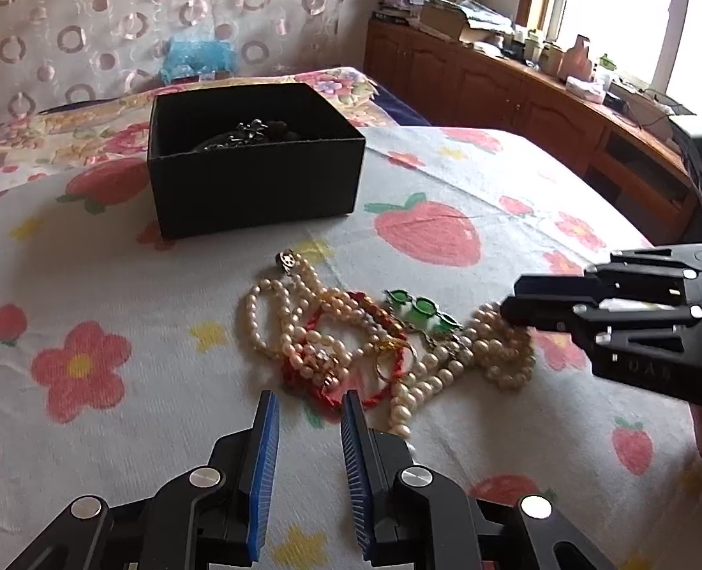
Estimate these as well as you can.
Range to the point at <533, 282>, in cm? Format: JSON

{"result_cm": 21.3}

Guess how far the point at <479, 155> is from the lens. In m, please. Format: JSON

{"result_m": 0.387}

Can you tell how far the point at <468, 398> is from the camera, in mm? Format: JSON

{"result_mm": 175}

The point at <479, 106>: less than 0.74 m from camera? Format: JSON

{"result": false}

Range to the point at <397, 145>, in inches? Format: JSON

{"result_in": 14.4}

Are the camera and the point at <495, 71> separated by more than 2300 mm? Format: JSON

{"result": false}

